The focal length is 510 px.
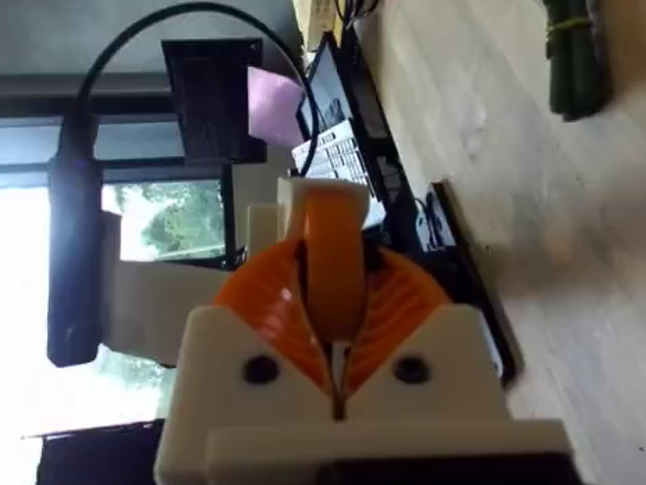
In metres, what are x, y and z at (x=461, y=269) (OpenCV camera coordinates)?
(0.122, 0.024, 0.448)

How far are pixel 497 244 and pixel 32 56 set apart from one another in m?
3.83

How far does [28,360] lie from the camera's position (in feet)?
9.64

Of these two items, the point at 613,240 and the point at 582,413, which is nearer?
the point at 613,240

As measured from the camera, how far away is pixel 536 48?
13.07 inches

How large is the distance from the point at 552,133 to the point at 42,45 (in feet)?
12.48

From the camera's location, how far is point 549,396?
1.109 ft

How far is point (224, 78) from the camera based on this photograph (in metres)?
2.15

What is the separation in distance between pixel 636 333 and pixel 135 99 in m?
3.97

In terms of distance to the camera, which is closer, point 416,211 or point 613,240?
point 613,240

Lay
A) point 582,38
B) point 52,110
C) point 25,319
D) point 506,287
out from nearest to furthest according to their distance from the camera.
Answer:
1. point 582,38
2. point 506,287
3. point 25,319
4. point 52,110

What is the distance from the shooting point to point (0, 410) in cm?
272.4

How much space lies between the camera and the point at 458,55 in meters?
0.45

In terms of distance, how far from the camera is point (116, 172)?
3.79 meters

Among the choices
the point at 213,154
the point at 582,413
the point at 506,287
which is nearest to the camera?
the point at 582,413

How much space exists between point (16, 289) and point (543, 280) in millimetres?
3520

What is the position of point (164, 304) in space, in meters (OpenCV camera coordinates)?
(-0.091, 0.036, 0.296)

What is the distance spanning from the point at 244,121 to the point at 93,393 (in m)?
1.84

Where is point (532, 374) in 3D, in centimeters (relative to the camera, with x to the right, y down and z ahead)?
(14.6, 9.2, 35.6)

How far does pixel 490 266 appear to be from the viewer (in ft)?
1.35

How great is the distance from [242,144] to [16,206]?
2145 millimetres

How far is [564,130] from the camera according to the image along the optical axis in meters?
0.31

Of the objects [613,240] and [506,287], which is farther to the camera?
[506,287]
